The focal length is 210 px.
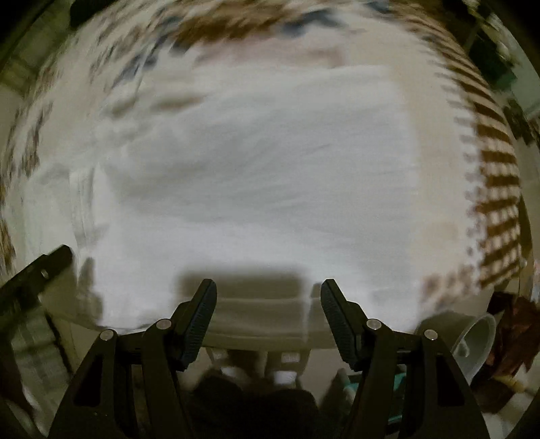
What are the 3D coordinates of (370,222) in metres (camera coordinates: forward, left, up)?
(0.137, -0.073, 0.005)

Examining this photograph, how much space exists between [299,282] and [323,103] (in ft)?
0.461

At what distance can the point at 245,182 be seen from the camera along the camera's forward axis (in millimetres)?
146

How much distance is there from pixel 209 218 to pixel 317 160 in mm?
89

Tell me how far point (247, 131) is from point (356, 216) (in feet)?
0.337

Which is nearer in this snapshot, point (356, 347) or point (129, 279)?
point (356, 347)

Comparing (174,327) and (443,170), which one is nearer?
(174,327)

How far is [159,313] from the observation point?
0.146m

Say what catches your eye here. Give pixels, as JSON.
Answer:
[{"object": "cup", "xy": [476, 334]}]

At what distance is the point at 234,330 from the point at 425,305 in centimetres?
16.1

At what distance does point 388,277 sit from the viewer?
0.444 ft

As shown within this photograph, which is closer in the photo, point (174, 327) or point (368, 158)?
point (174, 327)

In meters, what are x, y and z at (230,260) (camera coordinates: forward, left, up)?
(0.146, 0.027, -0.022)

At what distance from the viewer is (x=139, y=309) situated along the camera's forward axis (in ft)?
0.485

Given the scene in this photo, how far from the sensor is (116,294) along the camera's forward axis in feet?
0.491

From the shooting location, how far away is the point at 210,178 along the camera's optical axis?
14.9cm

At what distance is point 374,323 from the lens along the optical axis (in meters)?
0.071

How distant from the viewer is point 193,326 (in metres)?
0.077
